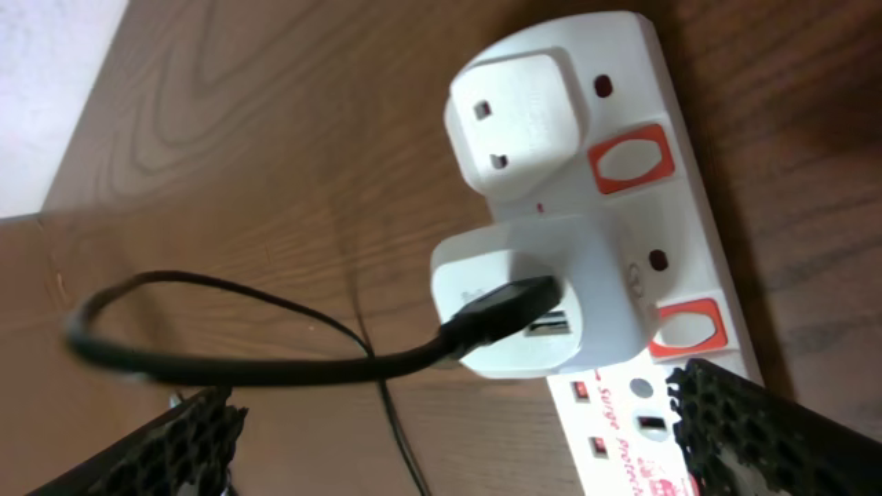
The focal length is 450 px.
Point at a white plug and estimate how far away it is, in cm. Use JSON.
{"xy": [517, 102], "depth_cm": 14.3}
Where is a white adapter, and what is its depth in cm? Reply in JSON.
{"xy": [605, 296], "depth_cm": 11.3}
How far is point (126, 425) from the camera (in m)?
0.938
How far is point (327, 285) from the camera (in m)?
0.296
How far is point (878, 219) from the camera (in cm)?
11.9
